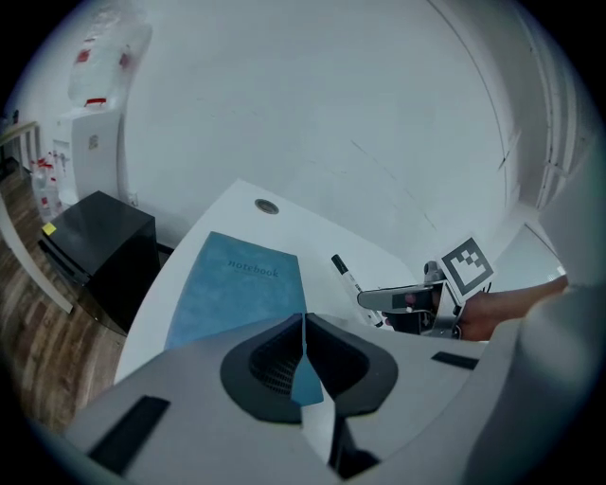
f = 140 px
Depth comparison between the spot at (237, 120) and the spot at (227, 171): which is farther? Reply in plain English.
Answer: Looks like the spot at (227, 171).
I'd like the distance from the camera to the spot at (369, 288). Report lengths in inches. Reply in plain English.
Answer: Estimated at 13 inches.
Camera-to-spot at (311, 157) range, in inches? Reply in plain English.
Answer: Its depth is about 22 inches.
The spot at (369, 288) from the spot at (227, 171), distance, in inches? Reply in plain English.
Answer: About 28 inches.
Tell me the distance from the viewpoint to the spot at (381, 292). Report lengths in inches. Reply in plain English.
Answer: It's 7 inches away.
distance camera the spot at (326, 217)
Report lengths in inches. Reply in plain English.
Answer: Roughly 30 inches.
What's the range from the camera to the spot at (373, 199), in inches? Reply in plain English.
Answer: Around 28 inches.
